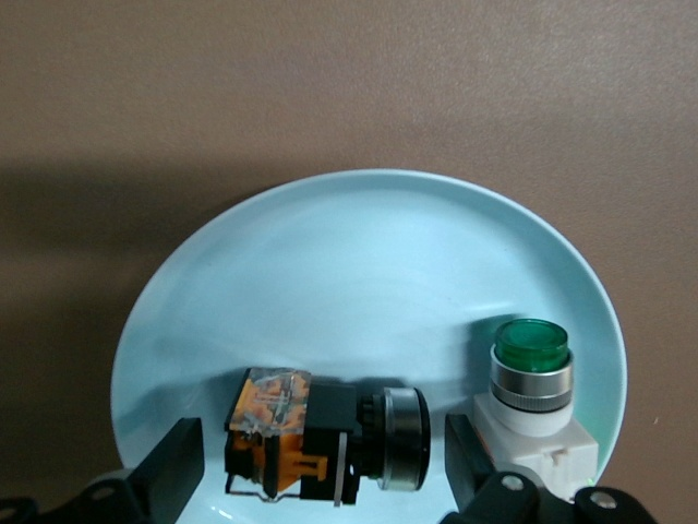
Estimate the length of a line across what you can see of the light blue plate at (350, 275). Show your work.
True size: about 17.3 cm
Opposite edges: (119, 346), (623, 346)
Size in the image = 623 - 119 = 504 px
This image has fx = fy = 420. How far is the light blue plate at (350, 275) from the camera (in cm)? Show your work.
Distance from the camera = focal length * true size / size in the image = 420 * 17.3 / 504 = 14.4 cm
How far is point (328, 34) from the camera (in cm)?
12.9
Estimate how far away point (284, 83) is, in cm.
13.3
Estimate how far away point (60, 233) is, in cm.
14.4
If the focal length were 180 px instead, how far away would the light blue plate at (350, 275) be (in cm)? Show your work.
Distance from the camera = focal length * true size / size in the image = 180 * 17.3 / 504 = 6.2 cm
